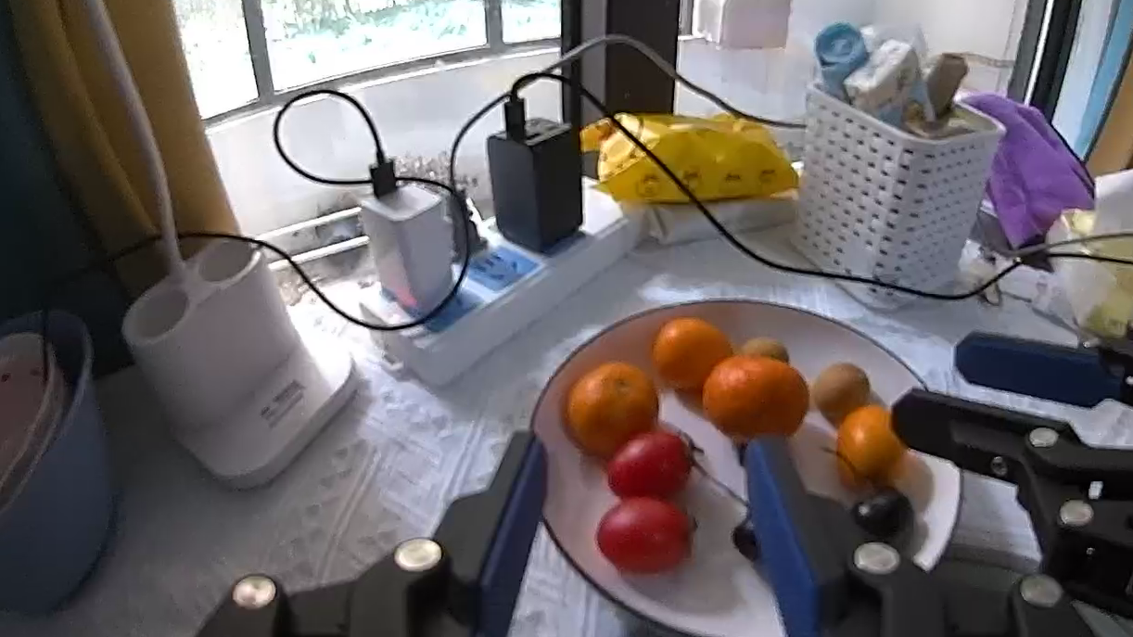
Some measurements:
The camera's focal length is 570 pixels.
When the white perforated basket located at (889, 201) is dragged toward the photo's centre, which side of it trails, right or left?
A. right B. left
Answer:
A
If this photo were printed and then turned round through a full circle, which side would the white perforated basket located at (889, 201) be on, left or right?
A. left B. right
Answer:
B
